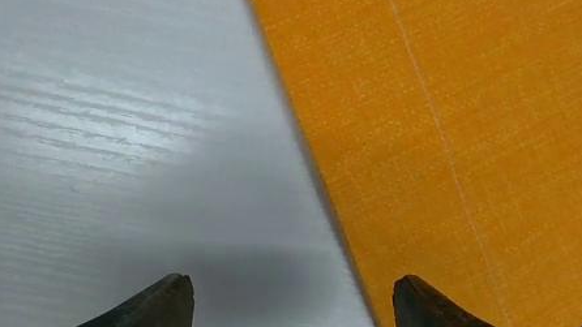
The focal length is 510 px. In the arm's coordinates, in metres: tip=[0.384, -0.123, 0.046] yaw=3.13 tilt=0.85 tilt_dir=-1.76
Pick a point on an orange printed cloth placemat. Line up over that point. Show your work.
Orange printed cloth placemat: at (505, 78)
Going straight down, the gripper lands at: (278, 271)
Error right in the image ≈ 0.083 m
Error up in the image ≈ 0.070 m
Image right, in the arm's axes = (cos(yaw), sin(yaw)) = (cos(3.13), sin(3.13)) = (-1.000, 0.012)
Image up, in the arm's axes = (-sin(yaw), cos(yaw)) = (-0.012, -1.000)
Move = error right × image right + error up × image up = 0.083 × (-1.000, 0.012) + 0.070 × (-0.012, -1.000) = (-0.084, -0.069) m
New position = tip + move = (0.384, -0.123) + (-0.084, -0.069) = (0.300, -0.192) m
Distance to move = √((-0.084)² + (-0.069)²) = 0.109 m
Lined up before moving (within 0.02 m)? 0.109 ≥ 0.02, so no
